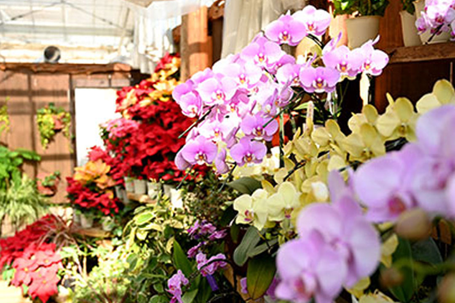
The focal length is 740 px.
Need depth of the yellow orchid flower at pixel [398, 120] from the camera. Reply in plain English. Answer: Its depth is about 1.7 m.
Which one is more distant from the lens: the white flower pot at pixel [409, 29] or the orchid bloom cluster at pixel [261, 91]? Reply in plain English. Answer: It's the white flower pot.
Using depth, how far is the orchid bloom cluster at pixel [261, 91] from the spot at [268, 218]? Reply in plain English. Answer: My estimate is 0.4 m.
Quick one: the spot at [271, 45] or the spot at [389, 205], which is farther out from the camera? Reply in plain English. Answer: It's the spot at [271, 45].
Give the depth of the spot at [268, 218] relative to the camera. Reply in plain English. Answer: 1.8 m, roughly.
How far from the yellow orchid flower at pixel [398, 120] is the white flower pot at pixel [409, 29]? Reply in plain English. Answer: 0.8 m or so.
